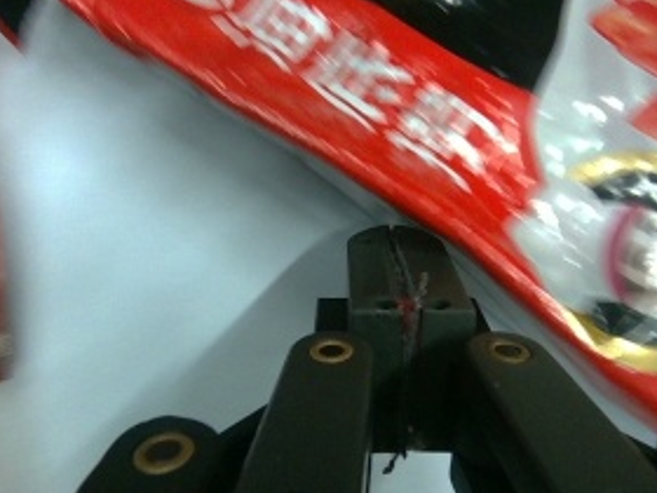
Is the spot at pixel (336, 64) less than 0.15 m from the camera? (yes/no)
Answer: yes
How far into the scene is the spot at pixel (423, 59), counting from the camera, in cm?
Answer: The spot at pixel (423, 59) sits about 9.0 cm away.
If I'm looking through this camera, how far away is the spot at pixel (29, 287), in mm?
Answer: It's 106 mm away.
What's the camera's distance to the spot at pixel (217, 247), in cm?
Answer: 11.1 cm.
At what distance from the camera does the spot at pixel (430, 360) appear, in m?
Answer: About 0.076 m.
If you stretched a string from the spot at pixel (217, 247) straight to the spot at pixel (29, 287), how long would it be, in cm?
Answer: Roughly 3.9 cm in a straight line.
